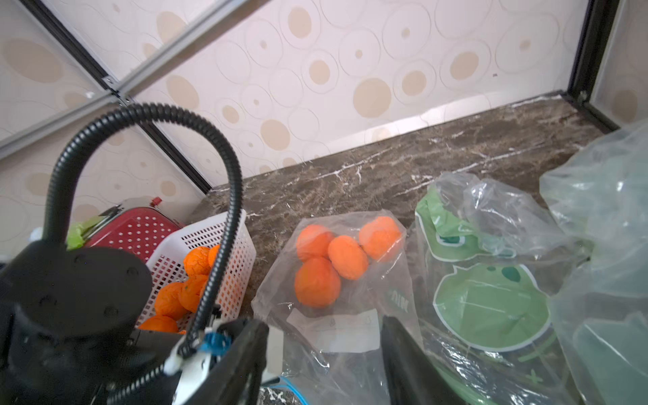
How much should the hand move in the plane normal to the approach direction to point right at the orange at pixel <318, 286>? Shift 1.0 centimeters to the left and 18.1 centimeters down.
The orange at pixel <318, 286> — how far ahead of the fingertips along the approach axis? Roughly 20.0 centimeters.
